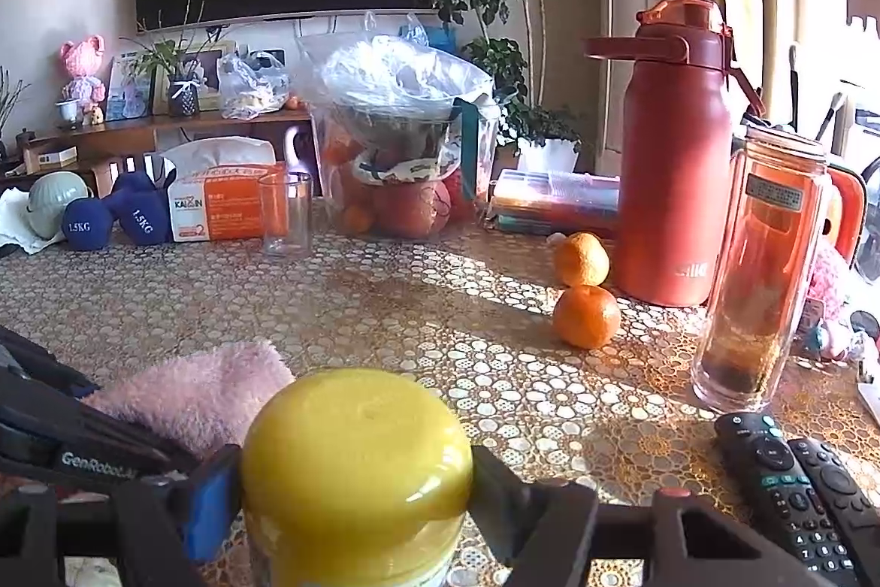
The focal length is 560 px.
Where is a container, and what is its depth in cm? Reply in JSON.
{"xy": [362, 490], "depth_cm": 10.9}
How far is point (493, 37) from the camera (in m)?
1.677
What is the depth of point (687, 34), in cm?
34.4
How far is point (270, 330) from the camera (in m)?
0.421
